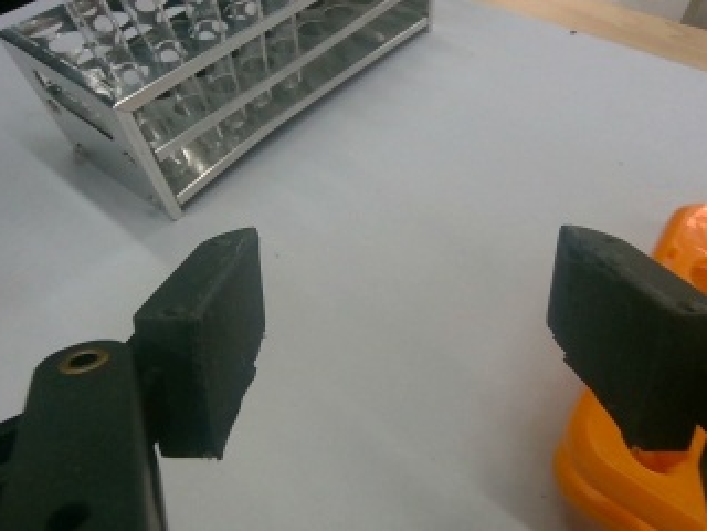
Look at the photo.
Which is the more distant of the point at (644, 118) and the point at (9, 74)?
The point at (9, 74).
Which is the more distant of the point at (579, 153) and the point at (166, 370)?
The point at (579, 153).
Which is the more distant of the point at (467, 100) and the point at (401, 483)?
The point at (467, 100).
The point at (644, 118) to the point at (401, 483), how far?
Approximately 26.1 cm.
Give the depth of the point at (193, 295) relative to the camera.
I'd estimate 7.6 cm.
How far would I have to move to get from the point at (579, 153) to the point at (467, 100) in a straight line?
Close to 7.9 cm.
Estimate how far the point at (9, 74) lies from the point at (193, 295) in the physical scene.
The distance is about 39.0 cm.
